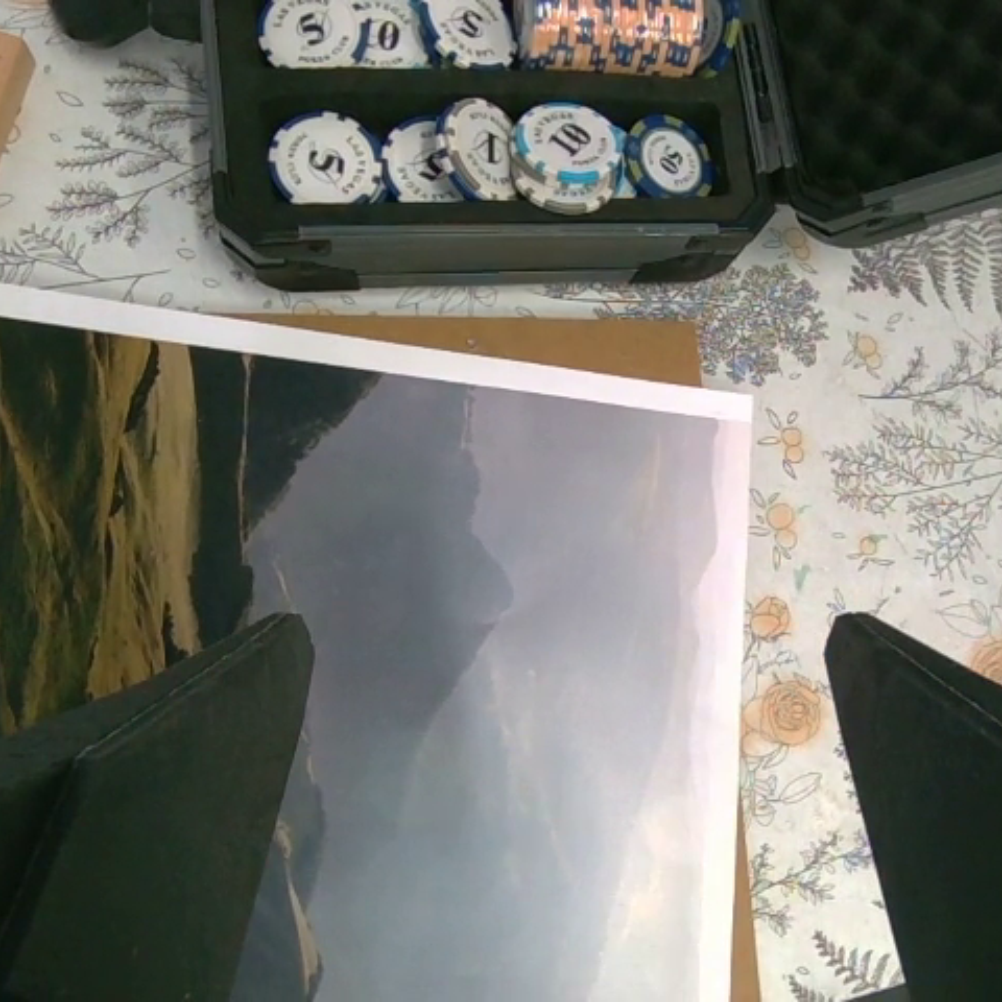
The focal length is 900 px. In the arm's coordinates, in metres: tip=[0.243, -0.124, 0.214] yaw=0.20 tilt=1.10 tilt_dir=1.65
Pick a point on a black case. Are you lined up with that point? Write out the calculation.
Black case: at (898, 113)
Spot straight below the gripper: (453, 668)
Error right in the picture: about 0.160 m
Error up in the picture: about 0.214 m
Picture right, in the arm's axes = (cos(yaw), sin(yaw)) = (cos(0.20), sin(0.20)) = (0.980, 0.199)
Picture up, in the arm's axes = (-sin(yaw), cos(yaw)) = (-0.199, 0.980)
Move = error right * picture right + error up * picture up = 0.160 * (0.980, 0.199) + 0.214 * (-0.199, 0.980) = (0.114, 0.242) m
New position = tip + move = (0.243, -0.124) + (0.114, 0.242) = (0.357, 0.118) m
Length of the move = sqrt(0.114^2 + 0.242^2) = 0.268 m
Lined up (within 0.02 m)? 0.268 >= 0.02, so no
